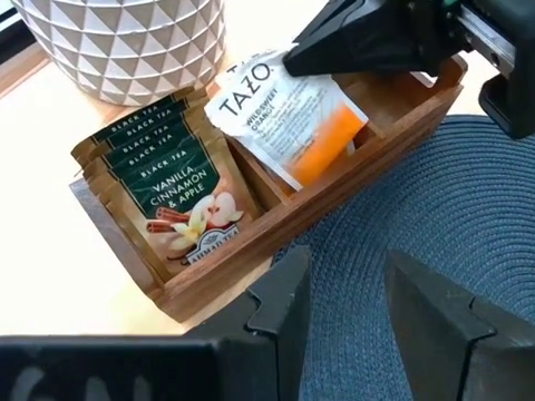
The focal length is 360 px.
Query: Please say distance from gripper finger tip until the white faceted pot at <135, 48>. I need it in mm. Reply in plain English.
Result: Measured from the fingertips, the white faceted pot at <135, 48> is 191 mm away.
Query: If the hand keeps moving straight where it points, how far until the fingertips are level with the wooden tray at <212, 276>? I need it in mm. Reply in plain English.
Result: The approach depth from the fingertips to the wooden tray at <212, 276> is about 74 mm.
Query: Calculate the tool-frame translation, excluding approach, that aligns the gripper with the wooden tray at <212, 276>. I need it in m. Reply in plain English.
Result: Aligning the claw with the wooden tray at <212, 276> in the gripper frame takes 0.070 m to the left and 0.049 m down.
